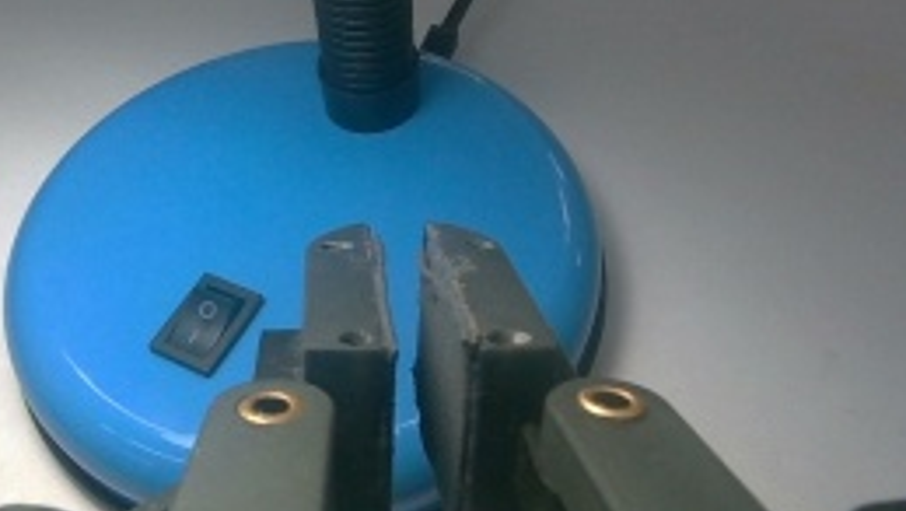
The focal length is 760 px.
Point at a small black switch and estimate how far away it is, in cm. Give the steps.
Pixel: (211, 320)
Endpoints: (179, 360), (236, 285)
Size in pixels = sqrt((236 - 179)^2 + (360 - 285)^2) = 94 px
True size: about 2.0 cm
Depth = focal length * true size / size in pixels = 760 * 2.0 / 94 = 16.2 cm
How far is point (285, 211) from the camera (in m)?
0.17
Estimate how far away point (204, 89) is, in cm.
19.9
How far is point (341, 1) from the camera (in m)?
0.16
